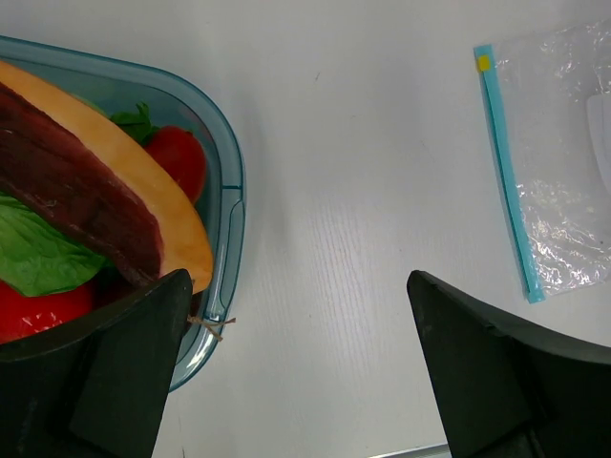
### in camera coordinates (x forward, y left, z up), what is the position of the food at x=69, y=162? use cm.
(24.9, 16.0, 4.7)

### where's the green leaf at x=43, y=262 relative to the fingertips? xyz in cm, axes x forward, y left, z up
(9.8, 17.5, -0.1)

